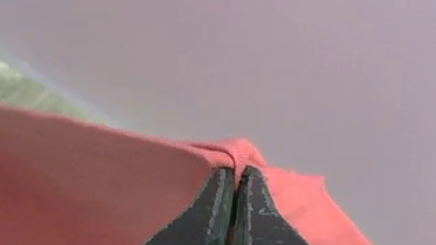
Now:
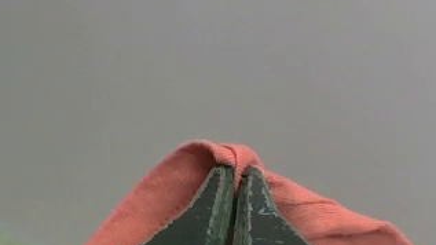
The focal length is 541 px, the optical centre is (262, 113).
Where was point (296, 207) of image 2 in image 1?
moved
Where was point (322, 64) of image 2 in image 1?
out of view
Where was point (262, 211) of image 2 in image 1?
on the gripper
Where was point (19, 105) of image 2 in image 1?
out of view
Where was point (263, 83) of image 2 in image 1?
out of view
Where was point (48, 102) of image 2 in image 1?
out of view
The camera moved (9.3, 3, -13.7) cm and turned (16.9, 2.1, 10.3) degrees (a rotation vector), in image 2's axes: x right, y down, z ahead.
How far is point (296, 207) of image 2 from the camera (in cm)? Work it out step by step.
Match in image 1: it moved, so can't triangulate
Depth by eye: about 15.8 cm
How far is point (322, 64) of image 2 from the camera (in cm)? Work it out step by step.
Match in image 1: out of view, so can't triangulate
Depth by eye: about 54.4 cm
